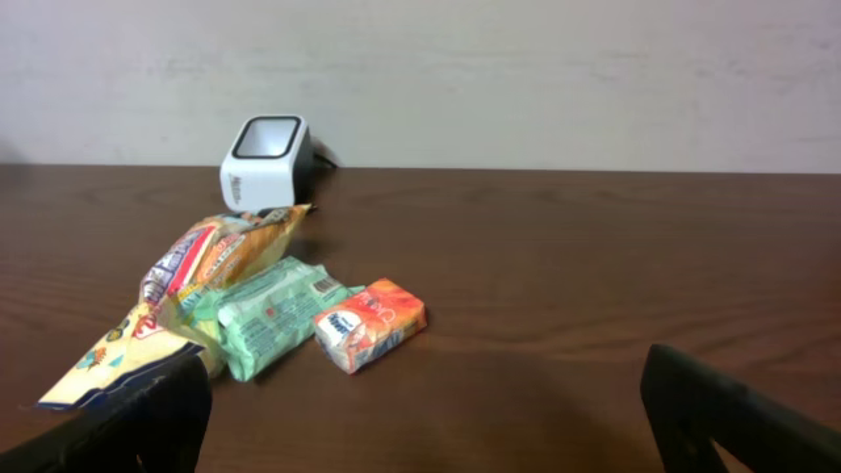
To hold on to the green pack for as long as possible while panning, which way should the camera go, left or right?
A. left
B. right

A

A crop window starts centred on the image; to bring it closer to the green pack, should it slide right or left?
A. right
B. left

B

